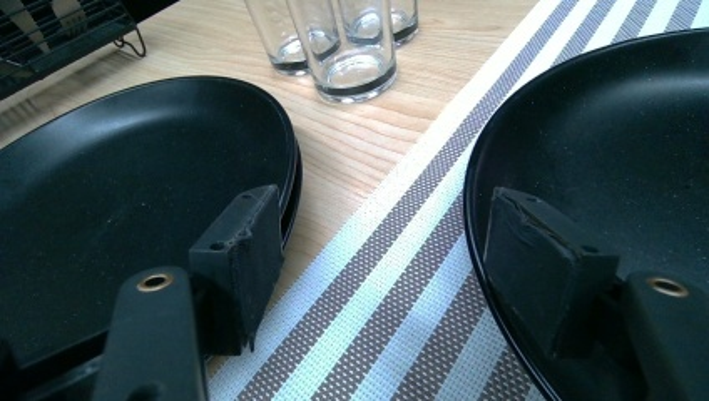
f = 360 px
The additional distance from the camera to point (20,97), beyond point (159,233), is 8 in.
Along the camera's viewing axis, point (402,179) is 7 in out.
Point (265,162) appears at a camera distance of 7 in.
